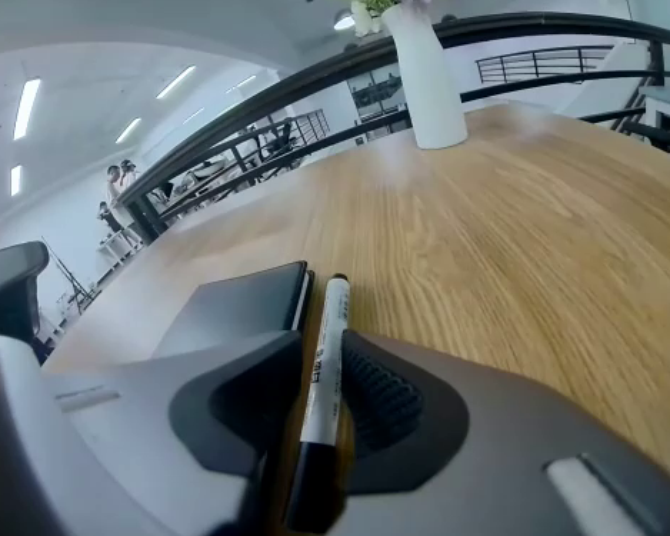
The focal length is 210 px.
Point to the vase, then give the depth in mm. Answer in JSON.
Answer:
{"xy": [427, 70], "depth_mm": 233}

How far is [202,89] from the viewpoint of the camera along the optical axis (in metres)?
3.255

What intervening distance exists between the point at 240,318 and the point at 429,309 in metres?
0.138

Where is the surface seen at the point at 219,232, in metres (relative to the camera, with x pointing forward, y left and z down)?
(0.407, 0.238, -0.068)

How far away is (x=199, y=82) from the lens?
121.91 inches

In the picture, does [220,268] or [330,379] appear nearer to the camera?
[330,379]

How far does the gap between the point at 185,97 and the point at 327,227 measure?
5842 millimetres

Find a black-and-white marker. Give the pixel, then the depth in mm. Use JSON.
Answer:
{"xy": [326, 362], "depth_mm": 112}

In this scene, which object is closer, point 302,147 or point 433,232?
point 433,232

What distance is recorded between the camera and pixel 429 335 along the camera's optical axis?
0.120 metres

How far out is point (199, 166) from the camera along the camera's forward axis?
2.173 meters

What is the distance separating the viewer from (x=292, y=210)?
1.111 ft

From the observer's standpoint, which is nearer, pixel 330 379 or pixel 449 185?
pixel 330 379

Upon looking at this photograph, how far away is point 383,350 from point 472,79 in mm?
7119

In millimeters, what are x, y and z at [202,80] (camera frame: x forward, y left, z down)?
(3098, 2901, -3935)

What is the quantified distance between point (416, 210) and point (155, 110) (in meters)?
6.215

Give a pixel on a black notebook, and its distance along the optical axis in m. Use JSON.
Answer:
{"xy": [235, 308], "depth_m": 0.177}

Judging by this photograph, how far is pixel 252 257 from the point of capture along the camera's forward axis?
0.269 metres

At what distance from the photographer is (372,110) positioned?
5303 millimetres

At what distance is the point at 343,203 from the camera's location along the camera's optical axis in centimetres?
28.8
